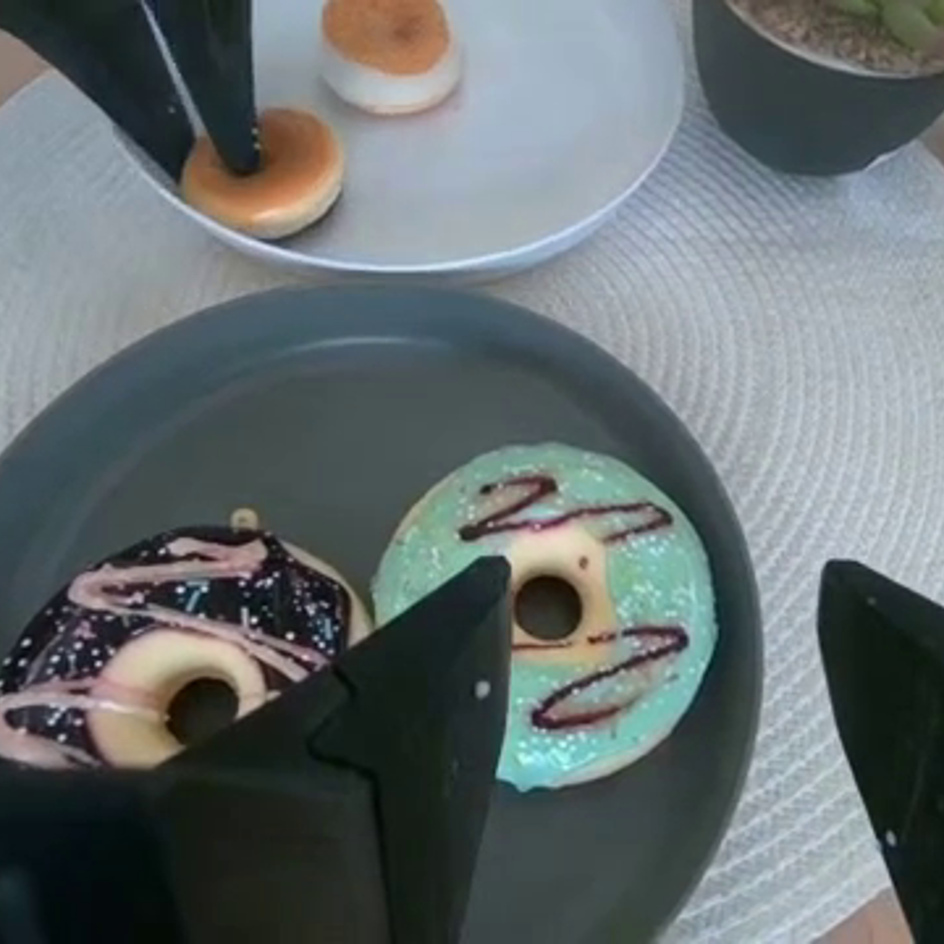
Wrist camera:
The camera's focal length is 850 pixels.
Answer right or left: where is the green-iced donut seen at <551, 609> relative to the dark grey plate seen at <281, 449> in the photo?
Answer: right
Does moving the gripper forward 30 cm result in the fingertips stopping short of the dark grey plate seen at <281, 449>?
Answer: No
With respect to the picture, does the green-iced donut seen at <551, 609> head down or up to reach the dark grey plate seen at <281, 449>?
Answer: up
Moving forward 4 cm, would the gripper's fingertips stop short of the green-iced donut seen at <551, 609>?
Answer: Yes
